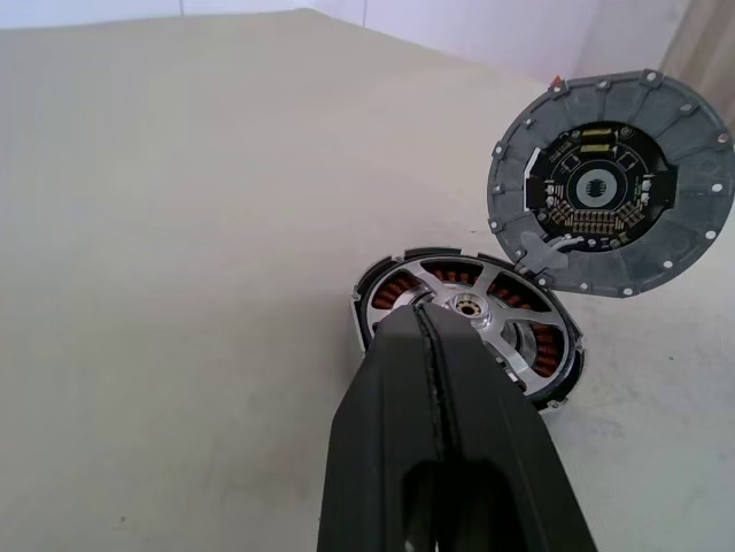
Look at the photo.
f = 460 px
In this image, the depth of the lid near (611, 184) is roughly 15 cm.
For the motor housing near (493, 313) versus the spot at (711, 355), closer to the camera is the motor housing near (493, 313).
In camera coordinates, the spot at (610, 511) has a depth of 13 cm.
The distance of the lid near (611, 184) from the spot at (648, 269) is about 3 cm.
The depth at the spot at (227, 357) is 16 cm.
The spot at (461, 422) has a depth from the camera of 6 cm.
Measured from the camera, the spot at (698, 150) is 14 cm away.
